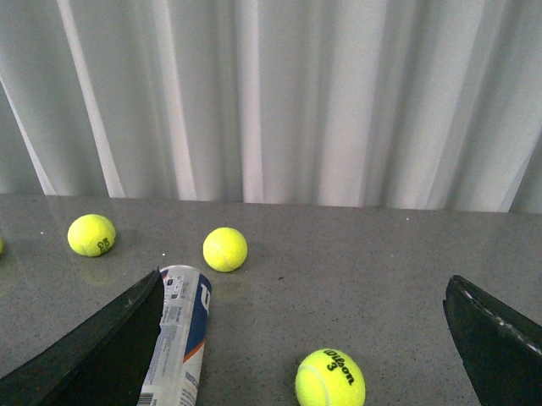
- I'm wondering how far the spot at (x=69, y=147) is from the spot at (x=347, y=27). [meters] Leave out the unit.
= 0.599
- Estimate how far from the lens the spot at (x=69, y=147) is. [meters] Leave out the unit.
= 0.709
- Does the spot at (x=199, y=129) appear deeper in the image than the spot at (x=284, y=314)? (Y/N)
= Y
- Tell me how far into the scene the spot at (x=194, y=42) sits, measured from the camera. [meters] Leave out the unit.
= 0.566
